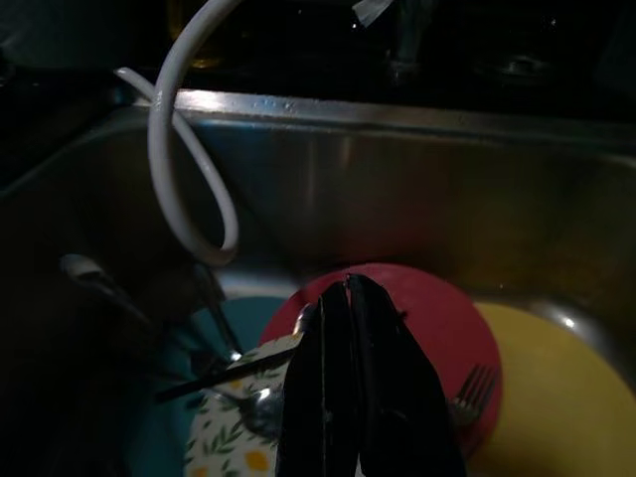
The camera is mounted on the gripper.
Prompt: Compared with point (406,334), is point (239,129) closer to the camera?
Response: nope

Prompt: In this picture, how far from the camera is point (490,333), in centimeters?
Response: about 33.3 cm

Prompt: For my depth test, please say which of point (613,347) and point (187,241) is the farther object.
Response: point (613,347)

